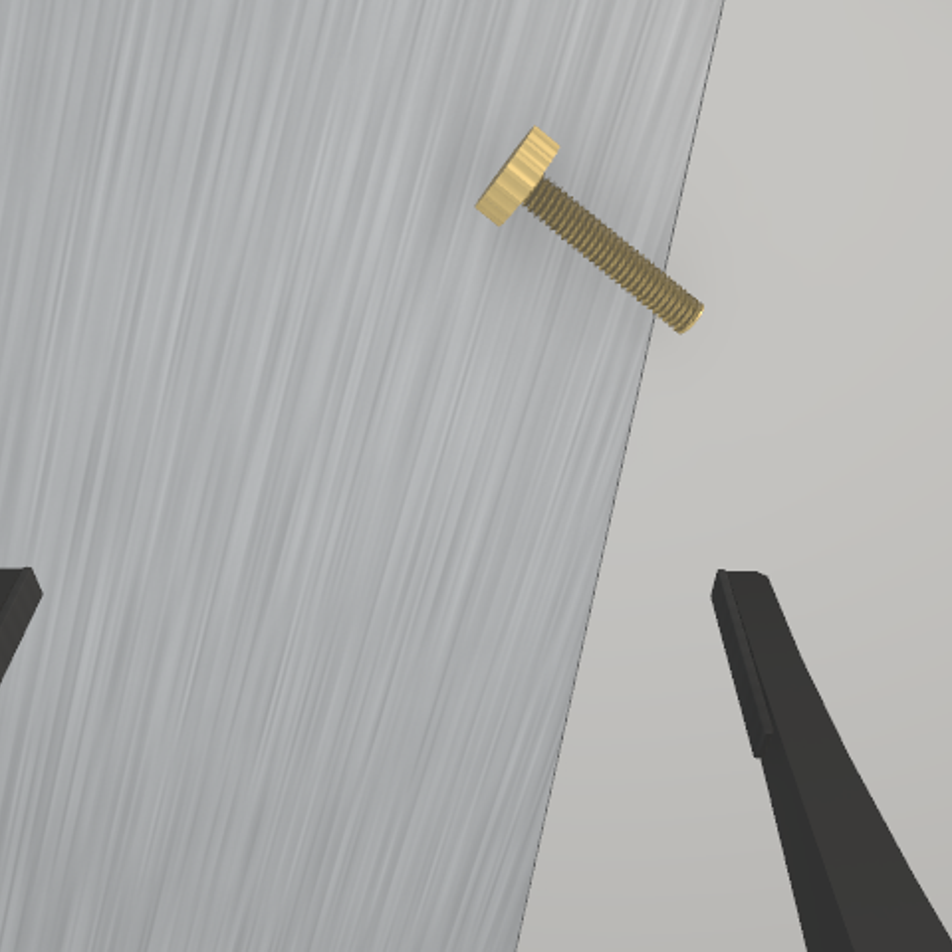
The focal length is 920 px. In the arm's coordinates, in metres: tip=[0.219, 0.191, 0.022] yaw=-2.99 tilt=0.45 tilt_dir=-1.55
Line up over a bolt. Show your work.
Bolt: pixel (584, 231)
Spot straight below the gripper: (387, 469)
Offset right in the image: about 0.039 m
Offset up in the image: about 0.051 m
Image right, in the arm's axes = (cos(yaw), sin(yaw)) = (cos(-2.99), sin(-2.99)) = (-0.989, -0.151)
Image up, in the arm's axes = (-sin(yaw), cos(yaw)) = (0.151, -0.989)
Move = offset right * image right + offset up * image up = 0.039 * (-0.989, -0.151) + 0.051 * (0.151, -0.989) = (-0.031, -0.056) m
Target = tip + move = (0.219, 0.191) + (-0.031, -0.056) = (0.188, 0.135) m
Length of the move = sqrt((-0.031)^2 + (-0.056)^2) = 0.064 m
Lined up before moving (within 0.02 m)? 0.064 >= 0.02, so no
